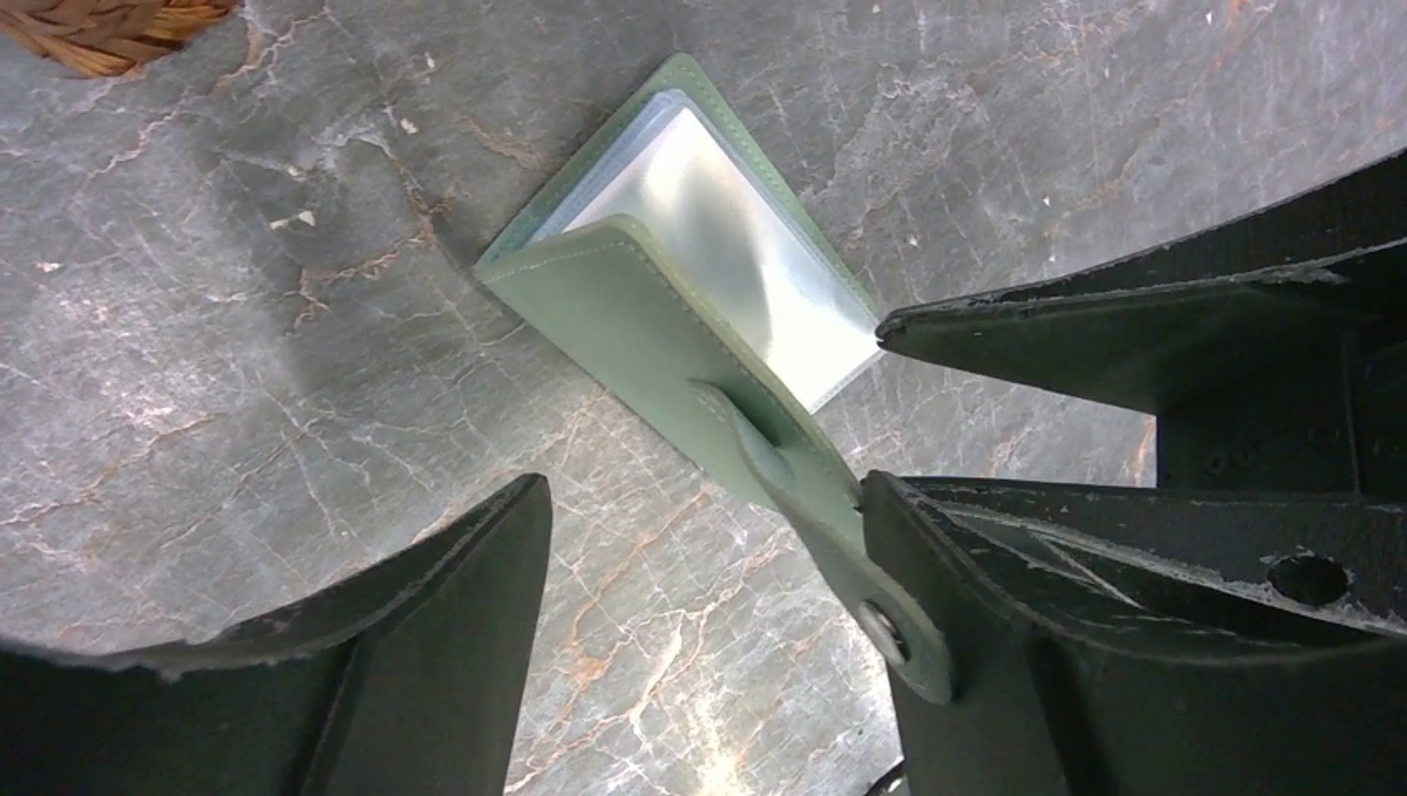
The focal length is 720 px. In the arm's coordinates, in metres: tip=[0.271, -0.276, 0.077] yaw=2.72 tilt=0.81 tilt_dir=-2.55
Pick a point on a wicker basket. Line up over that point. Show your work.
Wicker basket: pixel (60, 37)
Going straight down, the gripper lands at: (592, 420)
Offset right in the image ~ -0.100 m
Offset up in the image ~ 0.087 m
Image right, in the arm's axes = (cos(yaw), sin(yaw)) = (cos(2.72), sin(2.72)) = (-0.912, 0.409)
Image up, in the arm's axes = (-sin(yaw), cos(yaw)) = (-0.409, -0.912)
Move = offset right * image right + offset up * image up = -0.100 * (-0.912, 0.409) + 0.087 * (-0.409, -0.912) = (0.056, -0.120) m
Target = tip + move = (0.271, -0.276) + (0.056, -0.120) = (0.327, -0.396) m
Length of the move = sqrt(0.056**2 + (-0.120)**2) = 0.132 m
Already lined up (within 0.02 m)? 0.132 >= 0.02, so no
